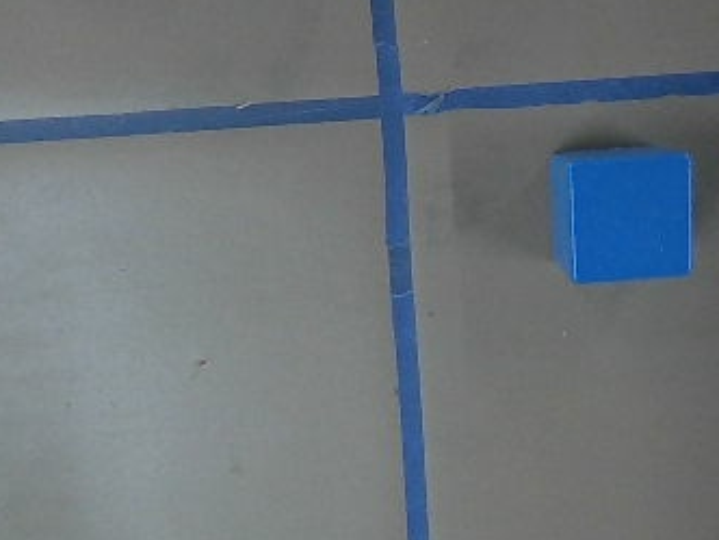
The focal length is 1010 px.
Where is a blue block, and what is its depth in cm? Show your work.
Position in the image: (620, 202)
Opposite edges: (619, 151), (628, 279)
Size in the image = sqrt((628 - 619)^2 + (279 - 151)^2) = 128 px
Actual size ≈ 5.1 cm
Distance = focal length * actual size / size in the image = 1010 * 5.1 / 128 = 40.2 cm
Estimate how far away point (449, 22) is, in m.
0.431
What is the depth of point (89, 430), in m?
0.462
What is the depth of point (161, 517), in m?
0.470
